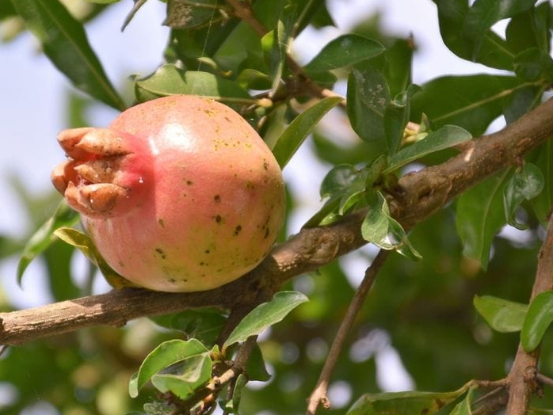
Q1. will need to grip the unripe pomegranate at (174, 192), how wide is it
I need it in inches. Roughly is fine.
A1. 3

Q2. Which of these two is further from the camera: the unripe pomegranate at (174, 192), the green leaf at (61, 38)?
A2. green leaf

